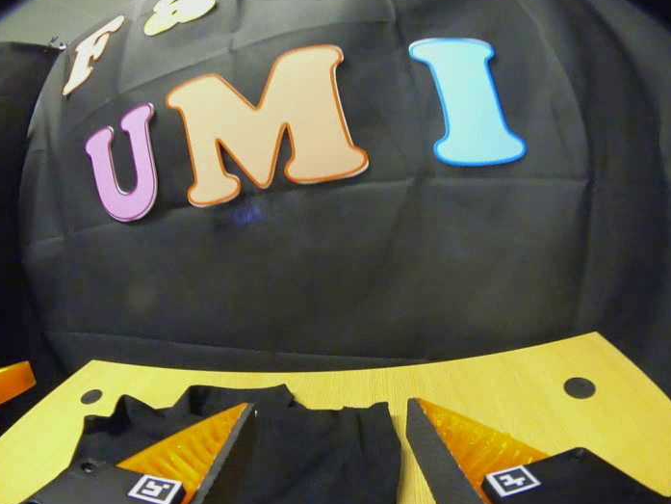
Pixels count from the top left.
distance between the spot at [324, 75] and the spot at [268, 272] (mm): 426
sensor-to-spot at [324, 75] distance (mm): 489
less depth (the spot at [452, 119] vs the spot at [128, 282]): spot at [452, 119]
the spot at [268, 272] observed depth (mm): 577
